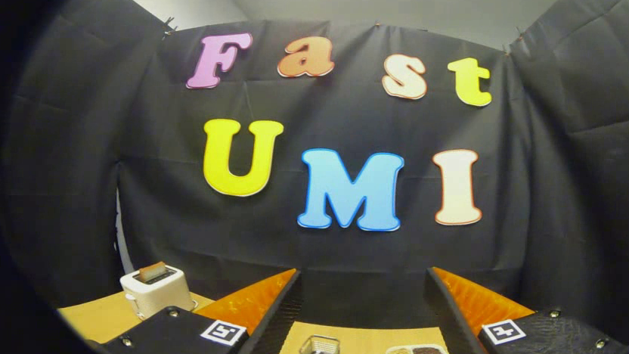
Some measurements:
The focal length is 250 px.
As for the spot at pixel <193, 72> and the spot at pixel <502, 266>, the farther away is the spot at pixel <193, 72>.
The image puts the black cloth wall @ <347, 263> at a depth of 75.6cm.
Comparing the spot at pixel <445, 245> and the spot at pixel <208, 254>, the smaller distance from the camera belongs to the spot at pixel <445, 245>.
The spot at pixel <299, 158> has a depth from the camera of 83.0cm.
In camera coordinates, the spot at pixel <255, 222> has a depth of 82.0cm.
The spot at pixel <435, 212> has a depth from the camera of 73.3cm.
